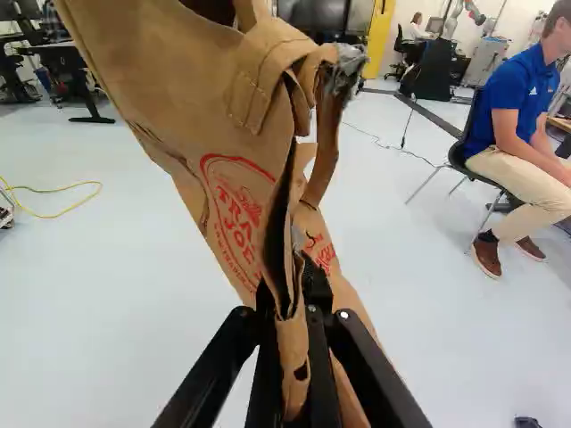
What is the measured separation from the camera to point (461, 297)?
111.9 cm

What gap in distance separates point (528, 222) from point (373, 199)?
892 millimetres

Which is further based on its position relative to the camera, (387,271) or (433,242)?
(433,242)

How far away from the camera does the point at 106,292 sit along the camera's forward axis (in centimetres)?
101.3

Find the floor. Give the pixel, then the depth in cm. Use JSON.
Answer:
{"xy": [107, 285], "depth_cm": 103.9}

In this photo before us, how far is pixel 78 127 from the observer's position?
2.420 m

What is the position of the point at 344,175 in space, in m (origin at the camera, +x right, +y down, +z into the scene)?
(0.473, -0.443, 1.973)

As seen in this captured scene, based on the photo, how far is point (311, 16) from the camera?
3.620 meters

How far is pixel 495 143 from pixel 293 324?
1.582m

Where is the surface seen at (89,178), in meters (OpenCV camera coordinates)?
(-1.648, -0.355, 1.675)

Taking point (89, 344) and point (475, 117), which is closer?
point (89, 344)

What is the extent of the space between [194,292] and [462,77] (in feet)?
24.180

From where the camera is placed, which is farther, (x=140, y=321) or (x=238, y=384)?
(x=140, y=321)

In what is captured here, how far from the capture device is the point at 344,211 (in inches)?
62.27

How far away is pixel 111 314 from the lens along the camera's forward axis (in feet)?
3.103

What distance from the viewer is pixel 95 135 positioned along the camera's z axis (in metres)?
2.277

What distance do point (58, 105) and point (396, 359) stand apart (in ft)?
16.517

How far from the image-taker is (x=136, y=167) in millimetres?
1851
